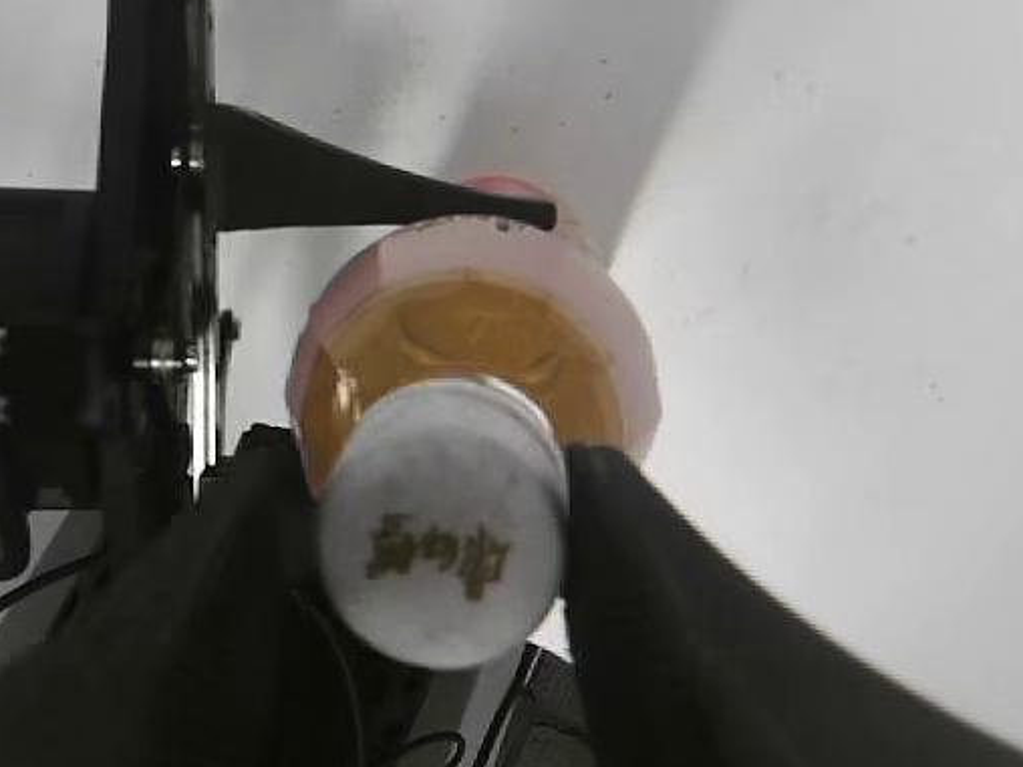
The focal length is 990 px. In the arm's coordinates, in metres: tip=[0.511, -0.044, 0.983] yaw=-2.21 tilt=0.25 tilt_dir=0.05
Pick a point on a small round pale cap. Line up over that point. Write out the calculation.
Small round pale cap: at (446, 518)
Spot straight below the gripper: (424, 525)
Gap right in the image ~ 0.003 m
Gap up in the image ~ 0.005 m
Image right, in the arm's axes = (cos(yaw), sin(yaw)) = (cos(-2.21), sin(-2.21)) = (-0.597, -0.803)
Image up, in the arm's axes = (-sin(yaw), cos(yaw)) = (0.803, -0.597)
Move = gap right * image right + gap up * image up = 0.003 * (-0.597, -0.803) + 0.005 * (0.803, -0.597) = (0.002, -0.005) m
New position = tip + move = (0.511, -0.044) + (0.002, -0.005) = (0.513, -0.049) m
Distance to move = sqrt(0.002**2 + (-0.005)**2) = 0.005 m
Already lined up (within 0.02 m)? 0.005 < 0.02, so yes
